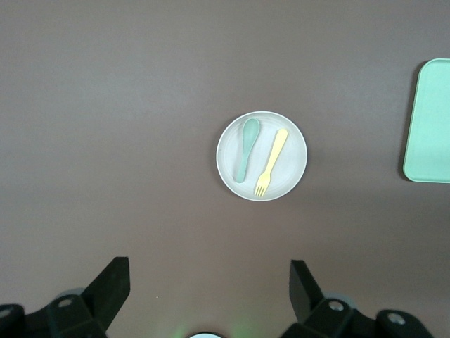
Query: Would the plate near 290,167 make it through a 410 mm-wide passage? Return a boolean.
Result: true
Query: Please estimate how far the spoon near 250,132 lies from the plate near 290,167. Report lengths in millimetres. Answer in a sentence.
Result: In the real scene, the spoon near 250,132 and the plate near 290,167 are separated by 122 mm, point to point.
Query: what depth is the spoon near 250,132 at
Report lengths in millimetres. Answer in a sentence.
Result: The estimated depth of the spoon near 250,132 from the camera is 599 mm.
